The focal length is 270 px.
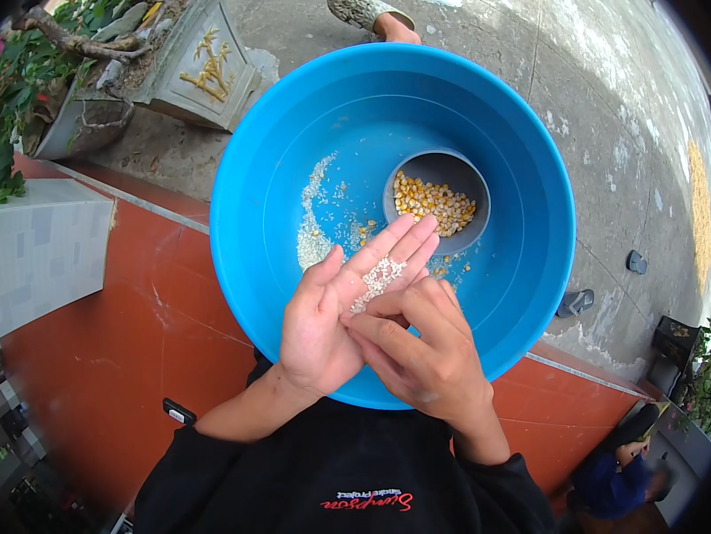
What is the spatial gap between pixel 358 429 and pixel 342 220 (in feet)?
0.896

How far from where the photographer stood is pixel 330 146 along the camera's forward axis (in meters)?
0.350

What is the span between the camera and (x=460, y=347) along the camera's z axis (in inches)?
7.01

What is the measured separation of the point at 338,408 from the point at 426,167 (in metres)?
0.324

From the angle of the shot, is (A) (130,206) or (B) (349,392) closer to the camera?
(B) (349,392)

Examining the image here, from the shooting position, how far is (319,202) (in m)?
0.375

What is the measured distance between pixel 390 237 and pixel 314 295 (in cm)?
8.5

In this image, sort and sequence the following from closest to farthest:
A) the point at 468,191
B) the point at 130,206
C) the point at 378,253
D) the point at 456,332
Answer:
the point at 456,332, the point at 378,253, the point at 468,191, the point at 130,206

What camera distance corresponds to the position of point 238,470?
0.197m

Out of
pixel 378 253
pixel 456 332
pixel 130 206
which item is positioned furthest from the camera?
pixel 130 206

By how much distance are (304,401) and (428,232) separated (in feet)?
0.667

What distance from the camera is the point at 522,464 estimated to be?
27.4 centimetres

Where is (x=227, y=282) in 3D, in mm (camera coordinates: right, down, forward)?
(-138, 16, 271)

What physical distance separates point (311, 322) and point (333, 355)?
0.138 feet

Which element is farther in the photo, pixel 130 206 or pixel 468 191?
pixel 130 206

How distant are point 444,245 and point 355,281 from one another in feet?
0.556

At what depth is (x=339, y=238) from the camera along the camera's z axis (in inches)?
15.02

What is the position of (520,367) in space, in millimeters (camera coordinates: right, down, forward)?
(444, 262, 598)

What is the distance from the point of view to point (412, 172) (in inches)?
12.92

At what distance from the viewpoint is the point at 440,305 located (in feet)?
0.660

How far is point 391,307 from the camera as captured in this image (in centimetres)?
20.7

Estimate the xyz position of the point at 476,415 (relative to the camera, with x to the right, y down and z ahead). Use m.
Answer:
(0.119, 0.140, 0.216)
